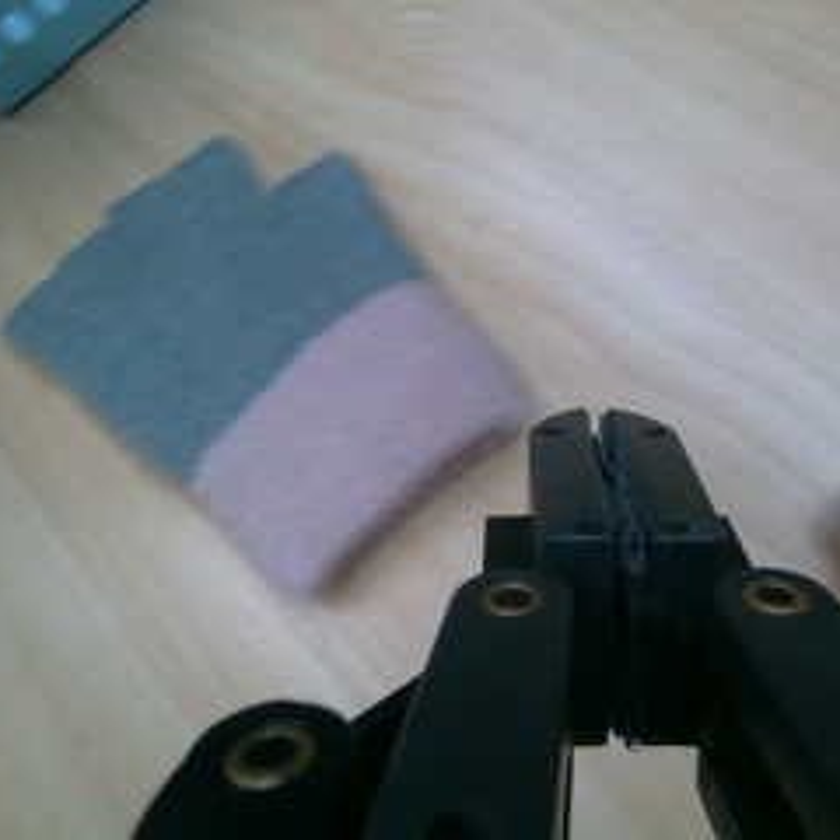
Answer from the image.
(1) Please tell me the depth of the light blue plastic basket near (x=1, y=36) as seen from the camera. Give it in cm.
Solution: The camera is 25.8 cm from the light blue plastic basket near (x=1, y=36).
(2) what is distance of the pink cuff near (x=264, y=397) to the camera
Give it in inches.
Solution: Looks like 8.1 in.
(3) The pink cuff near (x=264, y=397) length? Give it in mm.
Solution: Maybe 83 mm.
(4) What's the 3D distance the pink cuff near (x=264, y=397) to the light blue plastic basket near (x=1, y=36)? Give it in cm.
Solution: Somewhere around 17.4 cm.
